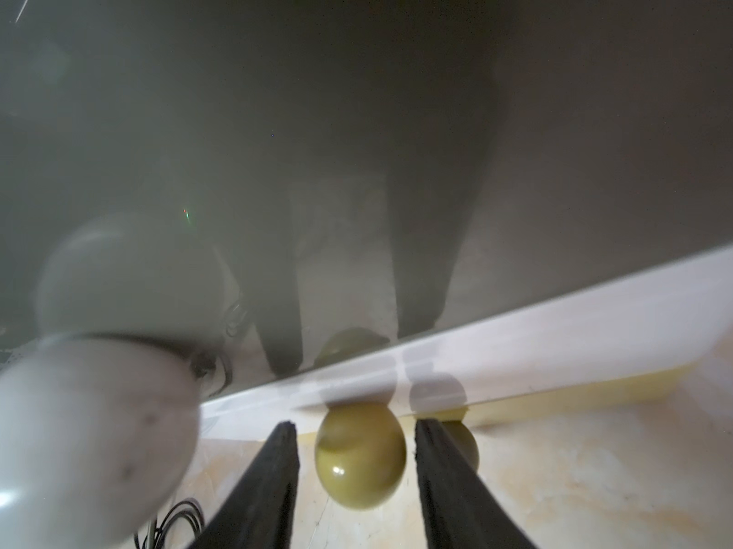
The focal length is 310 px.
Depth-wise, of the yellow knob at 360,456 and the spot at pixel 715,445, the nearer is the yellow knob at 360,456.
